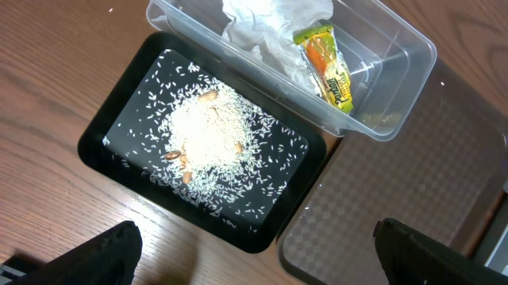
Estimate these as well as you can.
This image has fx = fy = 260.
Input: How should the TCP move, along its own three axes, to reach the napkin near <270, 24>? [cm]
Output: right 1.8, up 6.5, forward 28.6
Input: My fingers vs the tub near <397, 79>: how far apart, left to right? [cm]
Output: right 18.6
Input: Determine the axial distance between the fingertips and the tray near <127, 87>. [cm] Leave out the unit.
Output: 25.8
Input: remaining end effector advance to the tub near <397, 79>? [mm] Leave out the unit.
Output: 269
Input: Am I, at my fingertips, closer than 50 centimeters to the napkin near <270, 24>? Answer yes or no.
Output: Yes.
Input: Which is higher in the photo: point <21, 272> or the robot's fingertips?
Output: The robot's fingertips.
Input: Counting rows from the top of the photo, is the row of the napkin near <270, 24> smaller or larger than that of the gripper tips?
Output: Smaller.
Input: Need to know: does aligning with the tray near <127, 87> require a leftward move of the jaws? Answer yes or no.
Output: Yes.
